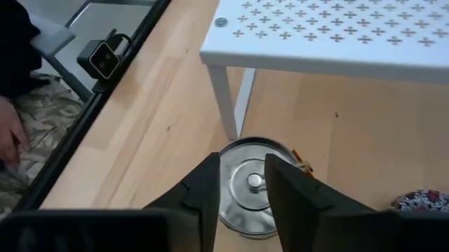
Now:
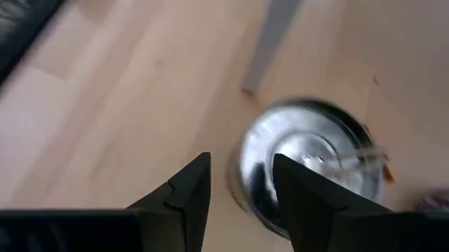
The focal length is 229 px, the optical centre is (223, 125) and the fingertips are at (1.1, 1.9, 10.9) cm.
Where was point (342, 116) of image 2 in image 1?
[275, 145]
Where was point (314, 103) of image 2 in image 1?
[257, 139]
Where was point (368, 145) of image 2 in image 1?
[299, 161]
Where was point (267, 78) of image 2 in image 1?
[247, 127]
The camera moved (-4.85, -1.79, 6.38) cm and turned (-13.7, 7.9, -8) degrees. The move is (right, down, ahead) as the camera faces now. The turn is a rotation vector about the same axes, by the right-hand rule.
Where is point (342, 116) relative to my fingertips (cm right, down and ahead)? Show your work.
In image 1: (275, 145)
Lens distortion: small
Without the rotation = (275, 145) rotated by (13.7, -7.9, 8) degrees = (243, 95)
Disparity in x = 243 - 342 = -99 px
Pixels from centre = 243 - 223 = 20 px
Depth = (focal length * move right - pixels from centre * move ahead) / disparity = (229 * (-4.85) - 20 * 6.38) / (-99) = (-1110.65 - 127.6) / (-99) = -1238.25 / (-99) = 12.5 cm
Right of the camera = (x - centre x) * depth / focal length = (342 - 223) * 12.5 / 229 = 6.5 cm
Down from the camera = (y - centre y) * depth / focal length = (116 - 125) * 12.5 / 229 = -0.5 cm
Offset = (right, down, depth) - fingertips = (6.5, -0.5, 12.5) - (1.1, 1.9, 10.9) = (5.4, -2.4, 1.6) cm
Would the fingertips close on that exact spot? no
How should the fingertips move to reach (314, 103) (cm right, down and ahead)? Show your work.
In image 1: (257, 139)
Lens distortion: small
Without the rotation = (257, 139) rotated by (13.7, -7.9, 8) degrees = (227, 86)
Disparity in x = 227 - 314 = -87 px
Pixels from centre = 227 - 223 = 4 px
Depth = (focal length * move right - pixels from centre * move ahead) / disparity = (229 * (-4.85) - 4 * 6.38) / (-87) = (-1110.65 - 25.52) / (-87) = -1136.17 / (-87) = 13.1 cm
Right of the camera = (x - centre x) * depth / focal length = (314 - 223) * 13.1 / 229 = 5.2 cm
Down from the camera = (y - centre y) * depth / focal length = (103 - 125) * 13.1 / 229 = -1.3 cm
Offset = (right, down, depth) - fingertips = (5.2, -1.3, 13.1) - (1.1, 1.9, 10.9) = (4.1, -3.2, 2.2) cm
Would the fingertips close on that exact spot? no
